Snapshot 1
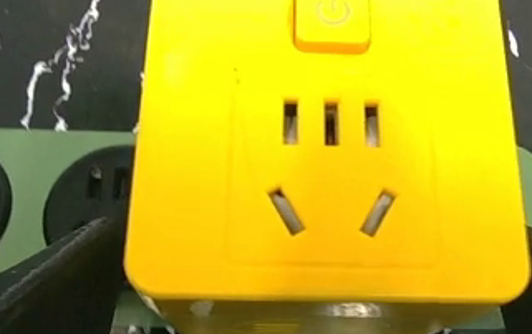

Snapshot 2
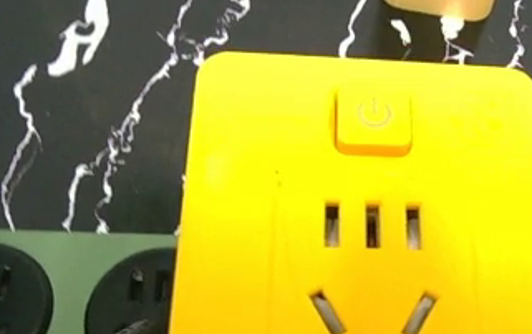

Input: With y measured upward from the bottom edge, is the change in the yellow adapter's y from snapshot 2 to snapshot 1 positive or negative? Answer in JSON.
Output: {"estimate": "positive"}
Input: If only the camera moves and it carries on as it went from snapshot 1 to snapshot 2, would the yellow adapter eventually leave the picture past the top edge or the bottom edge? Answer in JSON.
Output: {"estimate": "the bottom edge"}
